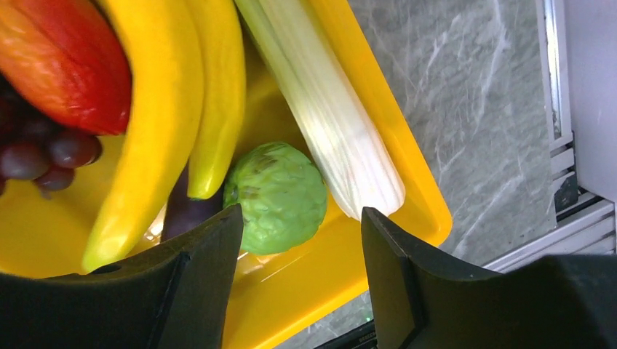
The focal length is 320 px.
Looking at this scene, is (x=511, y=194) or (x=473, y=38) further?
(x=511, y=194)

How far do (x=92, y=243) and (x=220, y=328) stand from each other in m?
0.081

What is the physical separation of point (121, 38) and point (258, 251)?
0.139 metres

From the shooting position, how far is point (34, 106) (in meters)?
0.161

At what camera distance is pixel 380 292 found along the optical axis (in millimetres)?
107

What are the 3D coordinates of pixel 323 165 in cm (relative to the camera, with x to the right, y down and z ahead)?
(0.6, -0.5, 20.5)

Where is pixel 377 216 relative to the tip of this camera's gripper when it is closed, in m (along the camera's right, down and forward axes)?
(0.031, -0.002, -0.024)

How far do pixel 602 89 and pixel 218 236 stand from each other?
0.360 meters

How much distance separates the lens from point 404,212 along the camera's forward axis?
0.241 metres

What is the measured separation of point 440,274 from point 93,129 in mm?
188

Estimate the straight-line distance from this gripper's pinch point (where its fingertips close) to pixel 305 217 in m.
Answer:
0.041

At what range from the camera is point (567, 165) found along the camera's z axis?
0.332m

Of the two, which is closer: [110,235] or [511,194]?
[110,235]

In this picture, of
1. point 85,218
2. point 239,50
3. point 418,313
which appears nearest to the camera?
point 418,313

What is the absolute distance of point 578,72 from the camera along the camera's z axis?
0.960ft

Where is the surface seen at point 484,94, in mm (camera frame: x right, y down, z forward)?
(142, -66, 261)

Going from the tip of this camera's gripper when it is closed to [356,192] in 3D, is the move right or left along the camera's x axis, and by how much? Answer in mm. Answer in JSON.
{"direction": "right", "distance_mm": 33}

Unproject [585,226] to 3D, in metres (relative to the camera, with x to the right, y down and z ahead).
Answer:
(0.300, 0.059, 0.346)

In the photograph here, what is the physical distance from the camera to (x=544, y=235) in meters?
0.340

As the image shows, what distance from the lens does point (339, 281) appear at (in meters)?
0.236

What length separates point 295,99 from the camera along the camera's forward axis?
0.614ft

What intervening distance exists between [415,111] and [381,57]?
5.3cm

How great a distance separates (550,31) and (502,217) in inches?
6.81

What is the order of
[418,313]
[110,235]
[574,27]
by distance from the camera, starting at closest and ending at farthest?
[418,313]
[110,235]
[574,27]

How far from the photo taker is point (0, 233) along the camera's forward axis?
0.180m

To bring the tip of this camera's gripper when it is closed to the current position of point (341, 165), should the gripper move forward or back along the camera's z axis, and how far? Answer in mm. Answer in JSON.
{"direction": "forward", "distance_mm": 51}

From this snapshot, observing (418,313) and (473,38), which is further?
(473,38)
